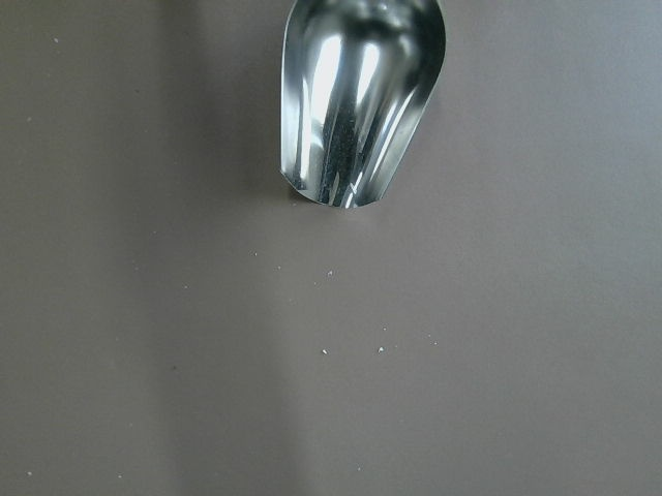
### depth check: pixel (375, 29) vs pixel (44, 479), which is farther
pixel (44, 479)

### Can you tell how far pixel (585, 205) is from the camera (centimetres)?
32.8

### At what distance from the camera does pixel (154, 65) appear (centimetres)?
32.9

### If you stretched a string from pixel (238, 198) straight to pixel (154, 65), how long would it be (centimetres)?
10.8

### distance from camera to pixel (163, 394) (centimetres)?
34.1

